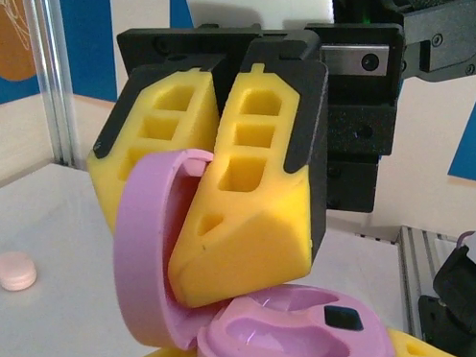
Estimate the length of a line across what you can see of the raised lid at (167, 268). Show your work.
Real span ≈ 3.9 cm
Edges: (157, 153), (174, 346)
Apparent span = sqrt((174 - 157)^2 + (346 - 153)^2) = 194 px
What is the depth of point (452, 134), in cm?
65.6
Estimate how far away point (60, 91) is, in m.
0.74
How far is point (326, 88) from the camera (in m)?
0.10
